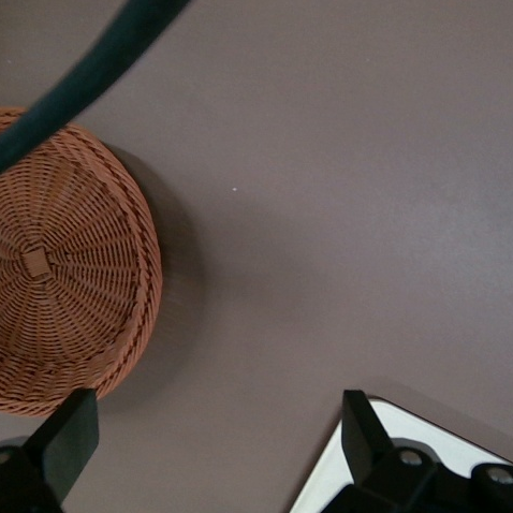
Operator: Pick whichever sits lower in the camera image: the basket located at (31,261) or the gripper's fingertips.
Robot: the gripper's fingertips
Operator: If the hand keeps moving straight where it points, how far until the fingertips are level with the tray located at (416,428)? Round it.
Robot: 8 in
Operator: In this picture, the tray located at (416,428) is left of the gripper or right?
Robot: right
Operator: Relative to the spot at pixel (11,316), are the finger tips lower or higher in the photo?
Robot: lower
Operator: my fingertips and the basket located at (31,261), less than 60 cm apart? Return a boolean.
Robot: true
